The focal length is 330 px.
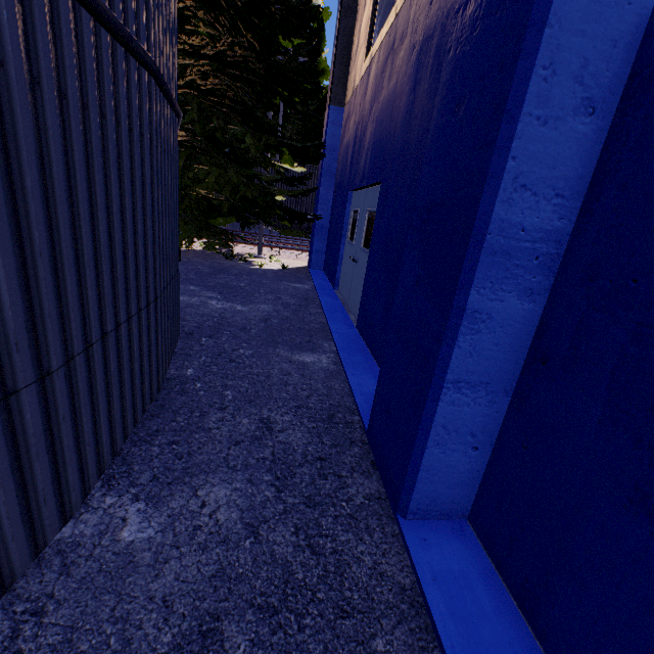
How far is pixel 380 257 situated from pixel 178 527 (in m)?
4.06

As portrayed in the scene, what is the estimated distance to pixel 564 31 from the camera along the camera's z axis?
4.48 feet

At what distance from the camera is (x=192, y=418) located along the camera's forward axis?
3.00 m

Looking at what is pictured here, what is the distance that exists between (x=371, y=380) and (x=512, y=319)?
2.46 m

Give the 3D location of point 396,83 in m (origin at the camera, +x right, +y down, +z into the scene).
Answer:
(1.05, -3.64, 4.88)

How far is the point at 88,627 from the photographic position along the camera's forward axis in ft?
4.90

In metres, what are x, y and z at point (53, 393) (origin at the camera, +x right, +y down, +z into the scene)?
(-1.41, 0.35, 1.69)

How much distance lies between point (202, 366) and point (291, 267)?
322 inches

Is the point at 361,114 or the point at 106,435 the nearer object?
the point at 106,435

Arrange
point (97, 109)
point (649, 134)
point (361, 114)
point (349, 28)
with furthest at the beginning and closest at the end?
point (349, 28) > point (361, 114) > point (97, 109) > point (649, 134)

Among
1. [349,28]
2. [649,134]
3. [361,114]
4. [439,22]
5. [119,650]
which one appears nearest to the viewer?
[649,134]

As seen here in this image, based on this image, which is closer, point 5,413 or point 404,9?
point 5,413

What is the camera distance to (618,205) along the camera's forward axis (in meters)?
1.44

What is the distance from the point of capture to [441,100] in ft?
7.05

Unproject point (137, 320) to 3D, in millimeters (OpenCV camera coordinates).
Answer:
(-1527, -54, 2635)

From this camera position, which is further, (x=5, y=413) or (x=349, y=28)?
(x=349, y=28)

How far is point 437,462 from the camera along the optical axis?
2.08m

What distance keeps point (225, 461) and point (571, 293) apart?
253cm

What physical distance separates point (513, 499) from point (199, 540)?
6.08 feet

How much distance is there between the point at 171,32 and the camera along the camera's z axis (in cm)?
320

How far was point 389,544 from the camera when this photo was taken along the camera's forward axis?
209cm

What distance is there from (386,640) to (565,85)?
2711mm

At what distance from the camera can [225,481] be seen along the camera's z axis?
93.5 inches
